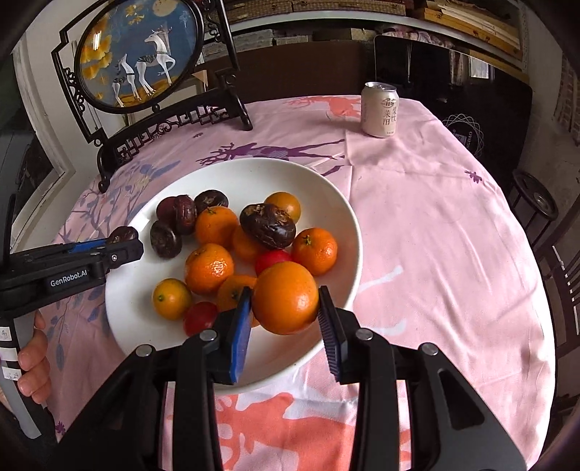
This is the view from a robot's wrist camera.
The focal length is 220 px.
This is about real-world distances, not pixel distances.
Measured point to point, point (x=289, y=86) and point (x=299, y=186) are 94 cm apart.
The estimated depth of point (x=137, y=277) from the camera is 20 cm.
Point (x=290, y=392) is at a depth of 13 cm.
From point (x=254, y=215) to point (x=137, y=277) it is 16 cm.
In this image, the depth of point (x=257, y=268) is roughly 17 cm.
